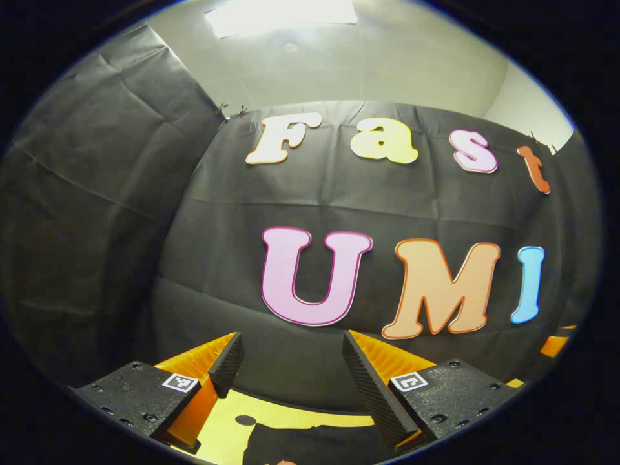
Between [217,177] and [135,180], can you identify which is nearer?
[135,180]

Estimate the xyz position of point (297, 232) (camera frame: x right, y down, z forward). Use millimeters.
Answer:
(-33, 1, 545)

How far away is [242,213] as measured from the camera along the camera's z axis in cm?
62.2

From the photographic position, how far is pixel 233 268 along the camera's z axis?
54.6 cm

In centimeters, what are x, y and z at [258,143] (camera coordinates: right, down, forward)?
(-20.9, -42.0, 75.6)

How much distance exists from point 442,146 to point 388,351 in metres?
0.75

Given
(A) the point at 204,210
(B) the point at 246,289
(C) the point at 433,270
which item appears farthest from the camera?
(A) the point at 204,210

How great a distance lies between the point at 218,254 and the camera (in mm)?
574

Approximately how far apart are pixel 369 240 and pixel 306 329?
28.6 centimetres

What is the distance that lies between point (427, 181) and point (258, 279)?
1.903ft

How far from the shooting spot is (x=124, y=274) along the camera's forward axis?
18.08 inches

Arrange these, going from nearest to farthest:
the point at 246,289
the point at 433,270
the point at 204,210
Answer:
the point at 433,270, the point at 246,289, the point at 204,210

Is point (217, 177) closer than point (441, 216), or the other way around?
point (441, 216)

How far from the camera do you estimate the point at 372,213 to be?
1.688 ft

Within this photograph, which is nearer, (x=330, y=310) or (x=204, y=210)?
(x=330, y=310)

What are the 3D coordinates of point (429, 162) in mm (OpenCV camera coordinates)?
(387, -252, 538)

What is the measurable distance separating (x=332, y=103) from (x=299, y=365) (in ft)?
3.63

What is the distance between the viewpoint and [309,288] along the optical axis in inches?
18.91

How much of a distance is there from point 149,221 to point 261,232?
444 mm

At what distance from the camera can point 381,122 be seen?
25.54 inches

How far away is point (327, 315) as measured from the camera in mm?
438

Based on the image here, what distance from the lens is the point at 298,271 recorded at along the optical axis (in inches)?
19.84

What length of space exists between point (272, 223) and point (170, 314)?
19.63 inches
